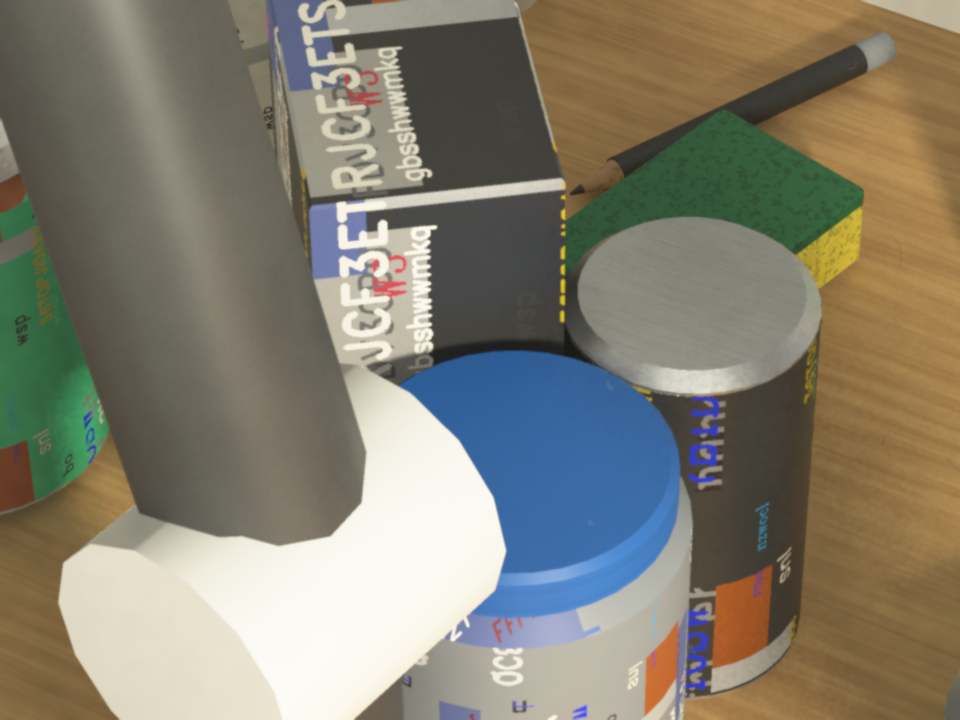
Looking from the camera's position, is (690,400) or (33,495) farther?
(33,495)

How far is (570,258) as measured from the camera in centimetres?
110.7

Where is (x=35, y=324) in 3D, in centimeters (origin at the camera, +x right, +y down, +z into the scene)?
(-12.1, -1.0, 102.6)

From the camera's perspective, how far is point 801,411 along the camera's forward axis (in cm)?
96.2

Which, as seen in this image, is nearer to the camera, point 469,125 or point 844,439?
point 469,125

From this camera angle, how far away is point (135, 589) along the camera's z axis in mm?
799

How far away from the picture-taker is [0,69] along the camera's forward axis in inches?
29.21

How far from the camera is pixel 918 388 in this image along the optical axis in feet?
3.633

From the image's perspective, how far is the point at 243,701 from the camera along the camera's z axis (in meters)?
0.796

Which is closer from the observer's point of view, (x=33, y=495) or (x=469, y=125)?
(x=469, y=125)

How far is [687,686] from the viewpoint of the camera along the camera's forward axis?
1011mm

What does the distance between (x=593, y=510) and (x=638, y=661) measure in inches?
1.64

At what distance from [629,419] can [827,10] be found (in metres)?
0.354

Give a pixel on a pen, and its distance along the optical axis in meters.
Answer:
(757, 104), 1.189 meters

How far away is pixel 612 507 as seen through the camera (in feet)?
2.940

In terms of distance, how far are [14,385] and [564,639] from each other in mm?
214

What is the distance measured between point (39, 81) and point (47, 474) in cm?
34.0

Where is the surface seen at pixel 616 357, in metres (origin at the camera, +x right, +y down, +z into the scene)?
(0.034, -0.001, 0.942)
